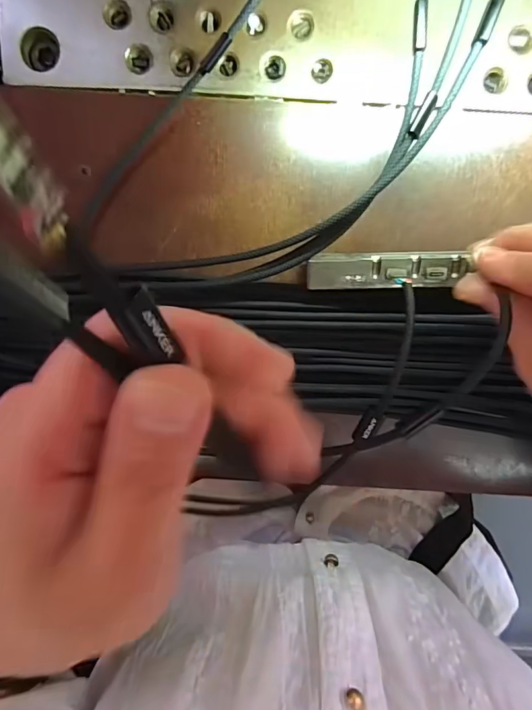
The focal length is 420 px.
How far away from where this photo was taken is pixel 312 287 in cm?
23.6

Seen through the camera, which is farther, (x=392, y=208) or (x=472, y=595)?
(x=472, y=595)

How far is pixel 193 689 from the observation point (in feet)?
0.646

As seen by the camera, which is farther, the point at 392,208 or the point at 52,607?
the point at 392,208

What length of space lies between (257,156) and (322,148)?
3.7 cm

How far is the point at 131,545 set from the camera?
0.093 metres

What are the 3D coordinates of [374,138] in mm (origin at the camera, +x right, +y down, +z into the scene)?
(61, -121, 235)

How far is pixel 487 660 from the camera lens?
0.693 feet

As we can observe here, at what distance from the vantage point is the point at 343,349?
240 millimetres

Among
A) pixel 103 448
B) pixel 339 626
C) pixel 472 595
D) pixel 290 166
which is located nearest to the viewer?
pixel 103 448

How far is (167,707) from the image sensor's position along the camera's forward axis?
0.622 feet

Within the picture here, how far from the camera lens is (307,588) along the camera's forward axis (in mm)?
243

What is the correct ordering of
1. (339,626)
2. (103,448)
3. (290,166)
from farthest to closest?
(290,166), (339,626), (103,448)

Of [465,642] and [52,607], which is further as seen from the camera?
[465,642]

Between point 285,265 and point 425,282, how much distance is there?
7.8 cm

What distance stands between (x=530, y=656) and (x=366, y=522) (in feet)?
4.940

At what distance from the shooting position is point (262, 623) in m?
0.218

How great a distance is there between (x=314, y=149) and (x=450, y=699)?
28.3 cm

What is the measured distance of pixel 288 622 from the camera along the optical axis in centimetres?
22.0

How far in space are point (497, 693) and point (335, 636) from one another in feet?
0.248

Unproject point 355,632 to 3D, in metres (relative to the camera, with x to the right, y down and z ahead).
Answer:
(0.046, 0.142, 0.214)

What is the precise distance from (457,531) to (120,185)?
1.241ft

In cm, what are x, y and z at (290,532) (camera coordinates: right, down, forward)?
(2.1, 14.7, 34.7)
